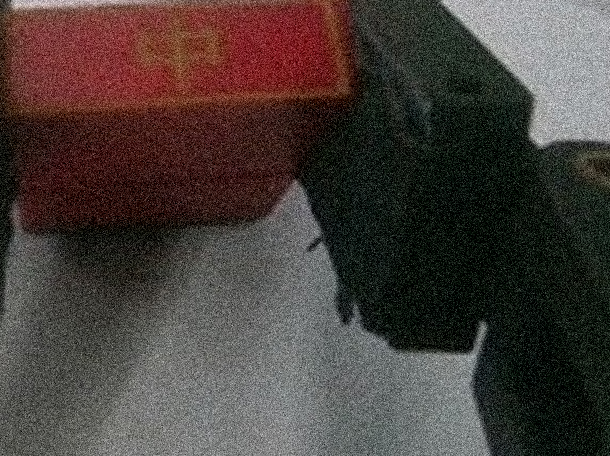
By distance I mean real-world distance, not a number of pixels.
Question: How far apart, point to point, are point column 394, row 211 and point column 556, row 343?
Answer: 15 mm

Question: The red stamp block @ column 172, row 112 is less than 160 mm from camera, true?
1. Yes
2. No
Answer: 1

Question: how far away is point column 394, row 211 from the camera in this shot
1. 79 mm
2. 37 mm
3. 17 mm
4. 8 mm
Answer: 1

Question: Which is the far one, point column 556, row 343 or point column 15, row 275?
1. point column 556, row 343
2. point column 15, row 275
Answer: 2

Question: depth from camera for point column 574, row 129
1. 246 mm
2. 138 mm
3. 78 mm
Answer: 2

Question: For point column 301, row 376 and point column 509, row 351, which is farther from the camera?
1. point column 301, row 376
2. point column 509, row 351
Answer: 1

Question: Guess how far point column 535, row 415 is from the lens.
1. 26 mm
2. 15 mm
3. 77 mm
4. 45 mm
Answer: 3

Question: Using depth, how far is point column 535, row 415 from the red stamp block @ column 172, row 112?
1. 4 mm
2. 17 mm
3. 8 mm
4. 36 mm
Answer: 4

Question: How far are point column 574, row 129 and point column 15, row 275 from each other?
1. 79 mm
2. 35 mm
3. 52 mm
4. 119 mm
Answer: 1

